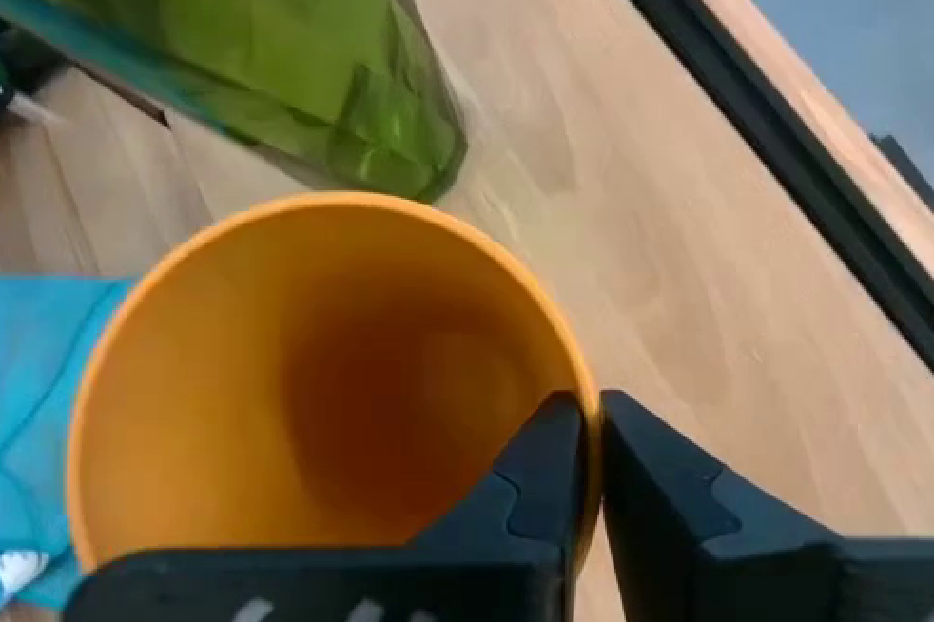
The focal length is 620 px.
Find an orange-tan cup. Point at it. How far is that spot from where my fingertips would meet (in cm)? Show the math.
Where the fingertips would meet: pixel (597, 417), depth ~ 10.9 cm
Orange-tan cup: pixel (335, 350), depth ~ 13.7 cm
Forward = object depth - fingertip depth = 13.7 - 10.9 = 2.8 cm
Right of the fingertips ~ -5.5 cm
Down from the fingertips ~ -1.0 cm
Straight-line distance = sqrt(forward**2 + right**2 + down**2) = sqrt(2.8**2 + (-5.5)**2 + (-1.0)**2) = 6.3 cm
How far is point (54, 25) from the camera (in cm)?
11.6
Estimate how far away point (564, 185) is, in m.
0.234
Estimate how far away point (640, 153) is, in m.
0.231
